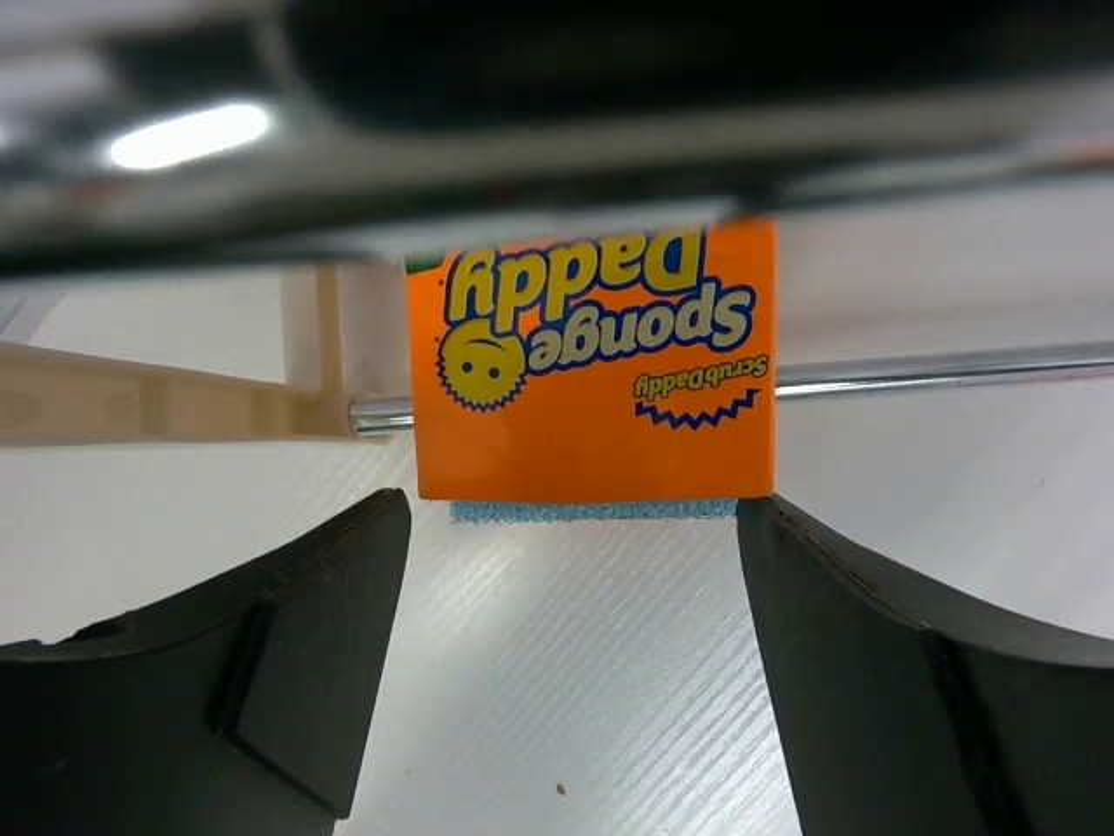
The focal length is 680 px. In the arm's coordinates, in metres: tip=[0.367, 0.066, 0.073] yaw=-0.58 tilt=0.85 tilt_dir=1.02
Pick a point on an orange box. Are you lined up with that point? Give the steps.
Orange box: pixel (594, 370)
Going straight down, the gripper lands at: (570, 506)
Error right in the image ≈ 0.006 m
Error up in the image ≈ 0.029 m
Image right, in the arm's axes = (cos(yaw), sin(yaw)) = (cos(-0.58), sin(-0.58)) = (0.836, -0.548)
Image up, in the arm's axes = (-sin(yaw), cos(yaw)) = (0.548, 0.836)
Move = error right × image right + error up × image up = 0.006 × (0.836, -0.548) + 0.029 × (0.548, 0.836) = (0.021, 0.021) m
Goal = tip + move = (0.367, 0.066) + (0.021, 0.021) = (0.388, 0.087) m
Length of the move = √(0.021² + 0.021²) = 0.030 m
Lined up (within 0.02 m)? 0.030 ≥ 0.02, so no
